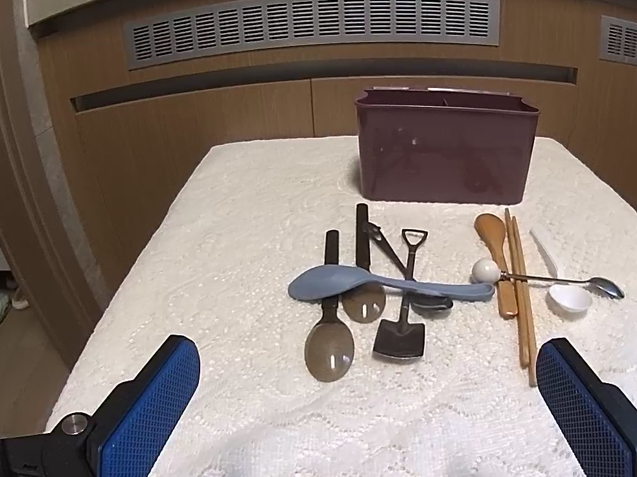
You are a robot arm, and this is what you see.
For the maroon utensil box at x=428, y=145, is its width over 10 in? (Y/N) N
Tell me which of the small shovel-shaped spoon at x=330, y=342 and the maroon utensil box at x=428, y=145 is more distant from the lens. the maroon utensil box
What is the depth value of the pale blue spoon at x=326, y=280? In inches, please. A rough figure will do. 11 in
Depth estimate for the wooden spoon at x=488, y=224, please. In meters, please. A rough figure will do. 0.37 m
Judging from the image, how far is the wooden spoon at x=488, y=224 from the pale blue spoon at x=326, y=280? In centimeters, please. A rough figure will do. 17 cm
